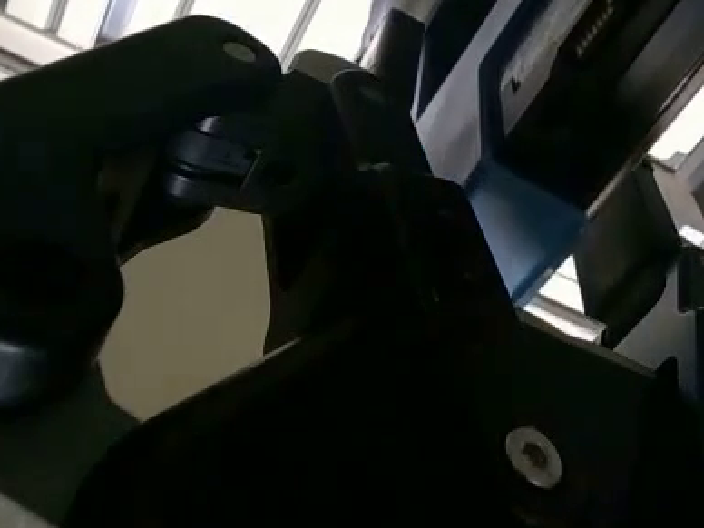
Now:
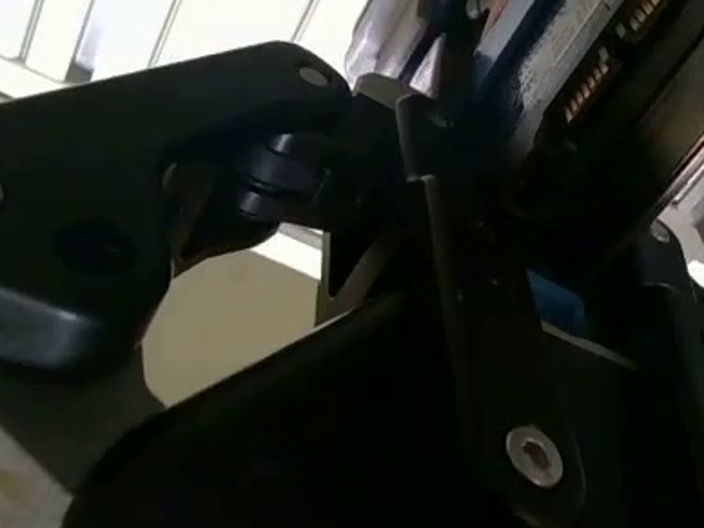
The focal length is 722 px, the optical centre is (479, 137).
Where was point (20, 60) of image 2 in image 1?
[52, 32]
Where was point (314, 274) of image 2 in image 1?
hidden
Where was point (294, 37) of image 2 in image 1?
[312, 15]
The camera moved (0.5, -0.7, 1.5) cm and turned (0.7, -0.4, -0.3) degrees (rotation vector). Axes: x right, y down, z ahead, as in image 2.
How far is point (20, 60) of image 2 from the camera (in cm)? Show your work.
In image 1: (52, 32)
Lens distortion: small
With the camera's turn undone = (52, 32) rotated by (-0.7, 0.4, 0.3) degrees = (60, 39)
Disparity in x = 60 − 20 = 40 px
Pixels from centre = 60 − 479 = -419 px
Depth = (focal length × move right − pixels from centre × move ahead) / disparity = (722 × 0.5 − (-419) × 1.5) / 40 = (361 − (-628.5)) / 40 = 989.5 / 40 = 24.7 cm
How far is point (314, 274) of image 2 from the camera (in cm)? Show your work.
In image 1: hidden, so can't triangulate
Depth ≈ 29.7 cm
